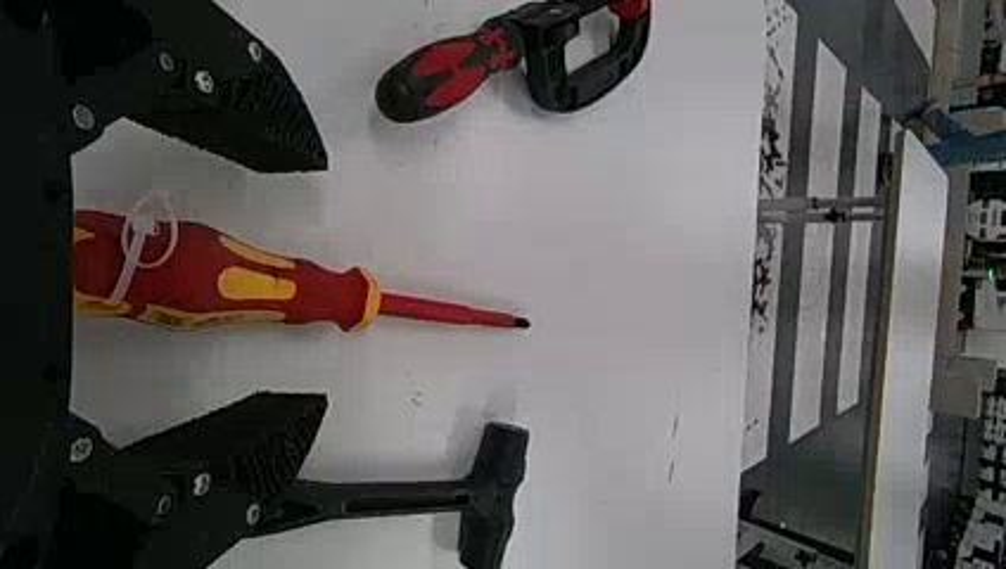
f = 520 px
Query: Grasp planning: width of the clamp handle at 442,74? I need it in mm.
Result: The clamp handle at 442,74 has a width of 23 mm.
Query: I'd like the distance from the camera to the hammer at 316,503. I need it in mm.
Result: The hammer at 316,503 sits 193 mm from the camera.
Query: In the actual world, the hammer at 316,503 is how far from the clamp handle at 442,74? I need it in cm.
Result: The actual distance between the hammer at 316,503 and the clamp handle at 442,74 is close to 17.1 cm.
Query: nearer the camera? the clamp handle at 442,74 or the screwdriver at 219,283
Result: Between the clamp handle at 442,74 and the screwdriver at 219,283, the one that comes first in depth is the screwdriver.
